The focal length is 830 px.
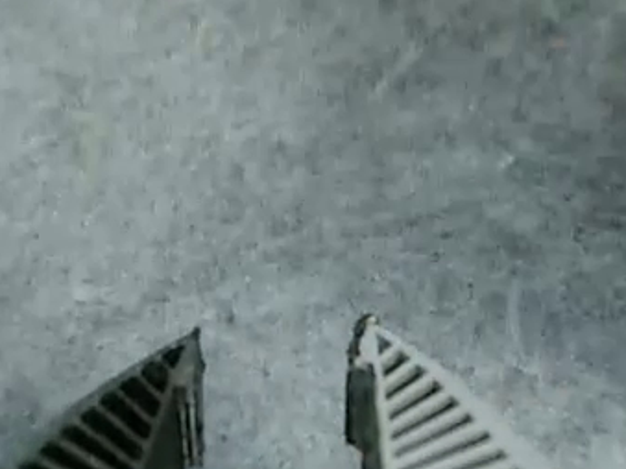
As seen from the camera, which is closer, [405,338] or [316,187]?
[405,338]

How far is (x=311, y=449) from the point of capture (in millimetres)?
190

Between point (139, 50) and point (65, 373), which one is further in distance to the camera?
point (139, 50)

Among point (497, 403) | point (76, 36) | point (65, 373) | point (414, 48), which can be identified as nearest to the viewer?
point (497, 403)

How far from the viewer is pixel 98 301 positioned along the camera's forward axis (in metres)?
0.22

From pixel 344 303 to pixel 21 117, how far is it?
0.13 metres

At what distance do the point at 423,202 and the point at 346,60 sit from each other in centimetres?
5.8

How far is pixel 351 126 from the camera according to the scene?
0.24m

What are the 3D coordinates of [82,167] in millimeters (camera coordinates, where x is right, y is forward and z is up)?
(-71, 252, 21)

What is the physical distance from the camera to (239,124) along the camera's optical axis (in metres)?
0.25

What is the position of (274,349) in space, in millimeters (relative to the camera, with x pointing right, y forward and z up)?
(-10, 205, -28)

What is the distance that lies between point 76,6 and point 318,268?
0.15 m

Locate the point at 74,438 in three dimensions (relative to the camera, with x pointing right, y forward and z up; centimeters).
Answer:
(-3.1, 10.6, -2.6)

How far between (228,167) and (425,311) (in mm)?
74

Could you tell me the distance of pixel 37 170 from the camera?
0.26 m

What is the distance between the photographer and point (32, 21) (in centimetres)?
29.6

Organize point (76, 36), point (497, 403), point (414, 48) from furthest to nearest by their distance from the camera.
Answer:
point (76, 36)
point (414, 48)
point (497, 403)

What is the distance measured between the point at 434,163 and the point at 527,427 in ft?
0.24

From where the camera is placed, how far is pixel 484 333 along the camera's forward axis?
197mm

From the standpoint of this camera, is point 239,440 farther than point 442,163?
No

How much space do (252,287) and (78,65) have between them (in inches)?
4.48

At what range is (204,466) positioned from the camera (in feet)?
0.63

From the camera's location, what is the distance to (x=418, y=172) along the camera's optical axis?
0.739ft
